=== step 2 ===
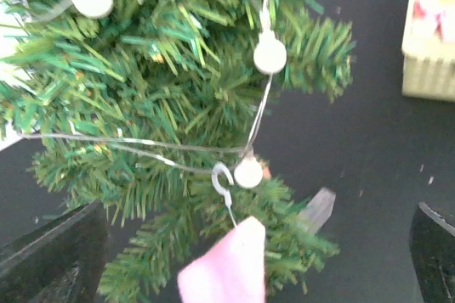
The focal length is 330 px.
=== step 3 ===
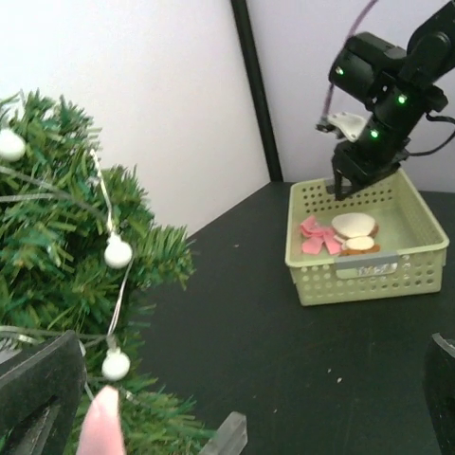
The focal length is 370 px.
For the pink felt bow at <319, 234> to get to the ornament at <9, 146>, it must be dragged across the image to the left.
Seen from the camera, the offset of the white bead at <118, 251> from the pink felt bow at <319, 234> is 20.0 cm left, 0.5 cm down and 47.0 cm back.
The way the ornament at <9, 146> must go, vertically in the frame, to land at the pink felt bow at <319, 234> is down.
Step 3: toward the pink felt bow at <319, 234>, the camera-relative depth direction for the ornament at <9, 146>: farther
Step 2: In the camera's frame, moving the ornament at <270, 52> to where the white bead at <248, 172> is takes 1.1 cm left, 6.0 cm down and 2.6 cm forward.
